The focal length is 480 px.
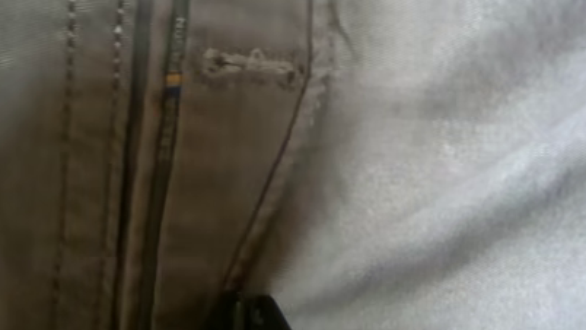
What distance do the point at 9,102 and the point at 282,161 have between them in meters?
0.056

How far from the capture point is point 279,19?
0.298 feet

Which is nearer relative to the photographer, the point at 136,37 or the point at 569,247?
the point at 136,37

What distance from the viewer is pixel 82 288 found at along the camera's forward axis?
97 mm

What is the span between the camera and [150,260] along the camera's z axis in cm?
9.7

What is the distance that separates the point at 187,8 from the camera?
0.288 ft

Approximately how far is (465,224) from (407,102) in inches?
1.13

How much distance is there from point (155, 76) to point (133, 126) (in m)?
0.011

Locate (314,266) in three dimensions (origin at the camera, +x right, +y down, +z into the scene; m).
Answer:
(0.004, 0.021, 0.101)

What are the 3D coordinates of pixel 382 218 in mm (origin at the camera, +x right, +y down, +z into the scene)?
(18, 11, 102)

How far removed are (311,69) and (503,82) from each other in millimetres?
40

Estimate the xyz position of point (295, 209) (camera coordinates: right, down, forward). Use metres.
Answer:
(0.000, 0.009, 0.098)

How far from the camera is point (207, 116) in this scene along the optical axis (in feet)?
0.302

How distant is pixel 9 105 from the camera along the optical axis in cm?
8.9

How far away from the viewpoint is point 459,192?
4.06 inches

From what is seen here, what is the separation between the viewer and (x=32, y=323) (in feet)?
0.324

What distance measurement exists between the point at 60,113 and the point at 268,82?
42mm

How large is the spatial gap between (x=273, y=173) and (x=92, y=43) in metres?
0.044

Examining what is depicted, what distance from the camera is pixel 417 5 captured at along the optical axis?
96mm
